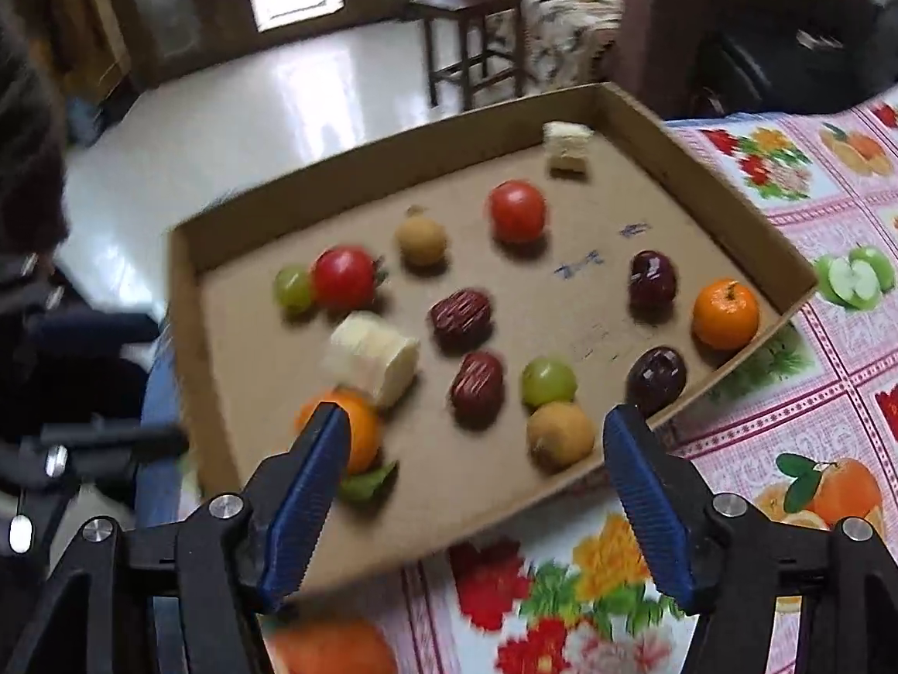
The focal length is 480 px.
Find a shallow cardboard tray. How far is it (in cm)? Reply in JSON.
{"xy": [248, 367], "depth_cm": 21.7}
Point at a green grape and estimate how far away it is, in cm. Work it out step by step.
Location: (296, 297)
Edge pixels: (288, 266), (297, 314)
Size in pixels = sqrt((297 - 288)^2 + (314 - 266)^2) = 49 px
True size: about 2.5 cm
Distance = focal length * true size / size in pixels = 480 * 2.5 / 49 = 24.5 cm
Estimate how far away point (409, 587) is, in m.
0.162
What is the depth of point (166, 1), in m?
2.133
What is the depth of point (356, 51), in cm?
245.5
